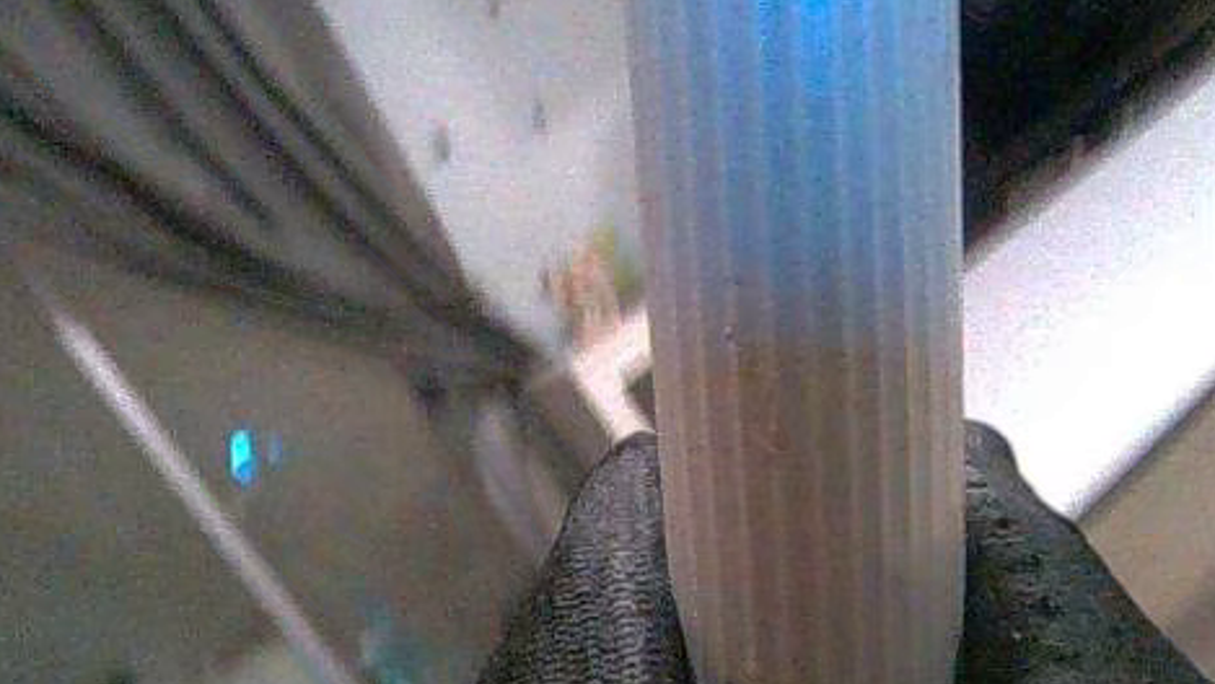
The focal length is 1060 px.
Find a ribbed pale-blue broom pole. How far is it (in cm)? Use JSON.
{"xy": [794, 307], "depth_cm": 6.1}
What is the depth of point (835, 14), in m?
0.059
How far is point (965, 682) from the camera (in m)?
0.069
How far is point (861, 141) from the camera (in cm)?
6.0
